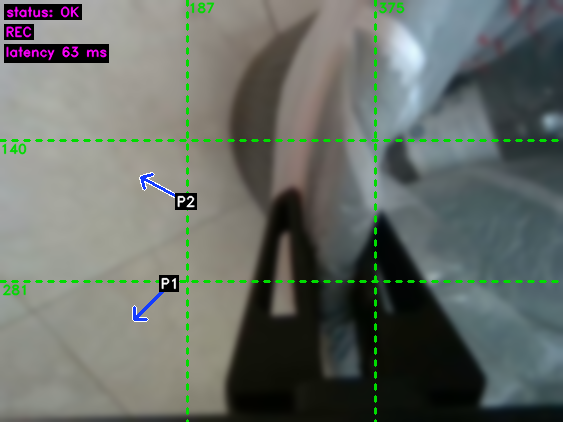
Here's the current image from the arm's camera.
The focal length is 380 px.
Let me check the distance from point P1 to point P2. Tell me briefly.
Around 14.6 cm.
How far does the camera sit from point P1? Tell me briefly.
Roughly 38.7 cm from the viewpoint.
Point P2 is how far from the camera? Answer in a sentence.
I'd say 35.2 cm.
